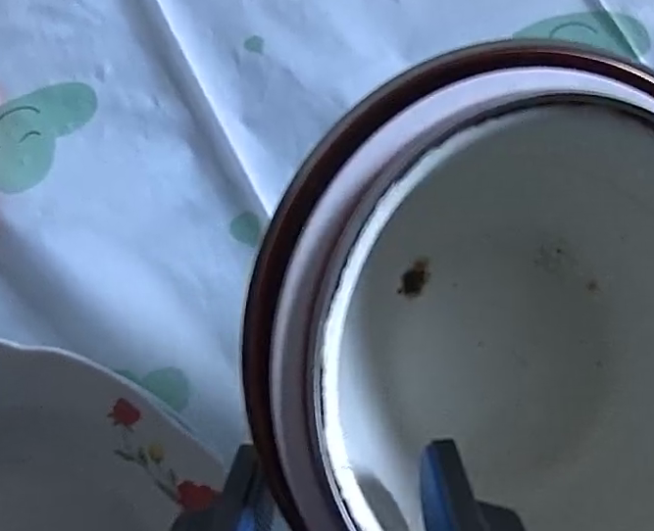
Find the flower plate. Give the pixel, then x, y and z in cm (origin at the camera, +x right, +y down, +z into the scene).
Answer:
(23, 493), at (-11.1, 8.0, 18.6)

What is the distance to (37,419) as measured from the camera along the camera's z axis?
0.172 m

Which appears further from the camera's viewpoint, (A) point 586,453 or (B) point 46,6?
(B) point 46,6

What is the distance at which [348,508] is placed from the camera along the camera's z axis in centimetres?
9.5

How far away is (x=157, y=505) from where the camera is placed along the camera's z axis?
0.168m

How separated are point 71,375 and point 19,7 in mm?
175

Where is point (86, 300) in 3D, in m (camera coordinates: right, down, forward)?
(-0.086, 0.011, 0.202)

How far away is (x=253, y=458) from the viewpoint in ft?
0.358

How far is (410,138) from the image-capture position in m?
0.102

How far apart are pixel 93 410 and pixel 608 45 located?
0.779 ft

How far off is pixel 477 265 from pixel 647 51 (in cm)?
15.9

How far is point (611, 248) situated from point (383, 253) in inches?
2.20

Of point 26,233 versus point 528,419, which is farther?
point 26,233

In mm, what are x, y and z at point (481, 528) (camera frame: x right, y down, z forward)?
(24, 41, 86)

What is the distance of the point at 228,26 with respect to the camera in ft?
0.726

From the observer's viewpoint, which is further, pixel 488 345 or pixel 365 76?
pixel 365 76

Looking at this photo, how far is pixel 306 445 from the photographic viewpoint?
0.096m

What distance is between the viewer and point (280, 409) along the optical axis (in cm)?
9.6
